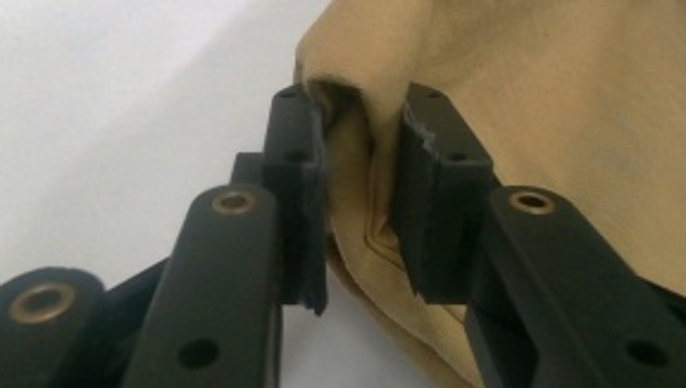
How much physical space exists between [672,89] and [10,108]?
8.68 inches

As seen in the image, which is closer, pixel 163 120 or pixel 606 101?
pixel 163 120

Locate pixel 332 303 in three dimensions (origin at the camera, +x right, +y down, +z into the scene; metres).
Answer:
(-0.003, 0.031, 0.147)

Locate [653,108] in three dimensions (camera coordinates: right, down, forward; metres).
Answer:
(0.109, -0.030, 0.184)

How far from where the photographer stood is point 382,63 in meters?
0.099

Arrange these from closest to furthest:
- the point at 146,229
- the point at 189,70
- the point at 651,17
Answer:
1. the point at 146,229
2. the point at 189,70
3. the point at 651,17

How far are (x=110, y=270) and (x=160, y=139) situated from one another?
4.2 centimetres

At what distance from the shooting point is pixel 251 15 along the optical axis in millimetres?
180

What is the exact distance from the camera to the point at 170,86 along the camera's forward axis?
0.532 ft

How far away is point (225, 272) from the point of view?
0.064 meters

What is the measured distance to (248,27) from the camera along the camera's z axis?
178 millimetres

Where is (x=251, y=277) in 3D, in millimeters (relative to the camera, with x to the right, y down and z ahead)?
(-11, 10, 64)

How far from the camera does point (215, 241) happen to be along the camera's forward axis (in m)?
0.070

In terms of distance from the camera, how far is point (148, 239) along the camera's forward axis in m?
0.142

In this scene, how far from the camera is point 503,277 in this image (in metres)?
0.073

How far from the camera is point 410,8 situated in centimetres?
10.5

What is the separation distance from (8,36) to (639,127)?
0.211 m

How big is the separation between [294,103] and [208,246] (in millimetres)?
43

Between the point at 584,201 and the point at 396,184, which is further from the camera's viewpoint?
the point at 584,201

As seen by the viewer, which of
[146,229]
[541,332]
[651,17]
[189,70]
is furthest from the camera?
[651,17]

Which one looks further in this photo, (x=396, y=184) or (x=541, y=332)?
(x=396, y=184)

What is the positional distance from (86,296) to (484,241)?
0.183 feet

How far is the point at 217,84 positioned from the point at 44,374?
0.415 ft
